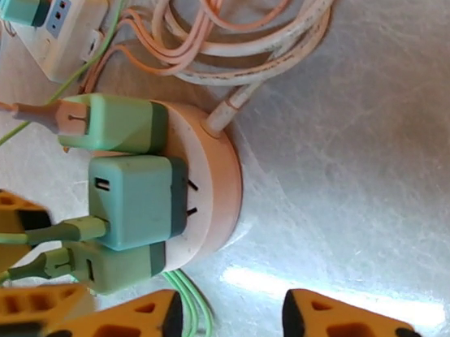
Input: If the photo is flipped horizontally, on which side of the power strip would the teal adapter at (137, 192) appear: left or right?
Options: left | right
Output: left
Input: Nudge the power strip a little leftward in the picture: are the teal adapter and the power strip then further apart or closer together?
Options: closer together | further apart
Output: further apart
